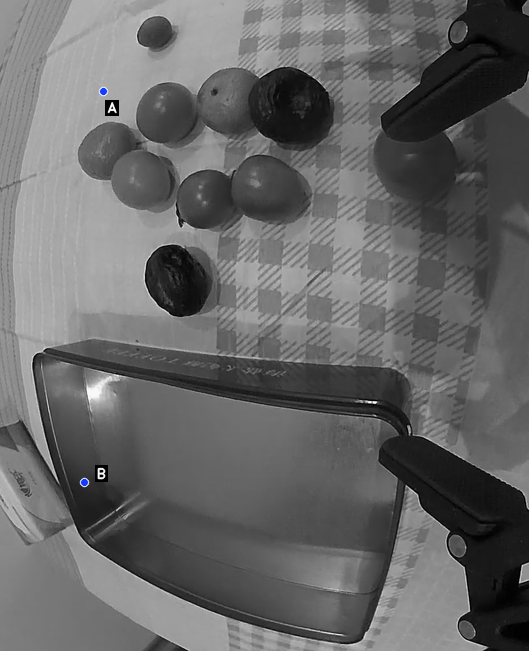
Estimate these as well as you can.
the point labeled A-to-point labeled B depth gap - 3.5 centimetres
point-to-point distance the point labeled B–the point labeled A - 31.5 centimetres
